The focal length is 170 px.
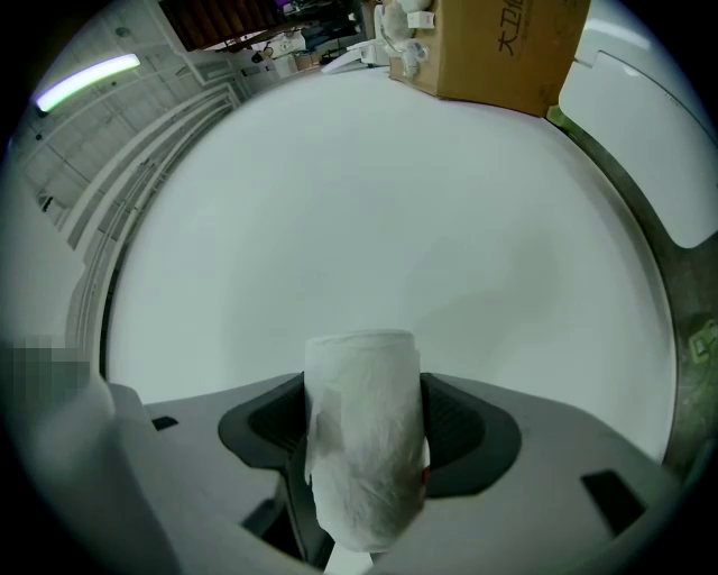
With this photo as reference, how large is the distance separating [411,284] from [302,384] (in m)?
0.145

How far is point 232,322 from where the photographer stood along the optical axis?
202mm

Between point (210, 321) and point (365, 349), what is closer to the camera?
point (365, 349)

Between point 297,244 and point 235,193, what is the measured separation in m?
0.274

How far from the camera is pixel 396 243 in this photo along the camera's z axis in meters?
0.205

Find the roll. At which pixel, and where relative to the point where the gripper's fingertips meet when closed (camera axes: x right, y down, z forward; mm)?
[365,428], offset (9, 22, -32)

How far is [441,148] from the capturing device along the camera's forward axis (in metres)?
0.265

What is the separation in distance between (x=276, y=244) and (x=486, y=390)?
10.89 inches

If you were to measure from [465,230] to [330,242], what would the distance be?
7.10 inches

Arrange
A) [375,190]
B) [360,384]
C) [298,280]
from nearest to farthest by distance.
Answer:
1. [360,384]
2. [298,280]
3. [375,190]

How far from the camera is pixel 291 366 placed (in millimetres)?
174

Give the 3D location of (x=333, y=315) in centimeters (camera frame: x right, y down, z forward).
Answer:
(-3.1, 3.1, 18.7)

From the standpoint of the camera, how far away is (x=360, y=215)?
0.228m

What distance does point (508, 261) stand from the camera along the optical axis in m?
0.177

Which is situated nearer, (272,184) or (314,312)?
(314,312)

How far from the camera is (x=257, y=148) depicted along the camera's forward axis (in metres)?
0.391

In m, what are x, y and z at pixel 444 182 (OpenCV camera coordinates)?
(0.134, -0.168, 0.231)

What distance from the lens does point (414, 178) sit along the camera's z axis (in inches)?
9.50
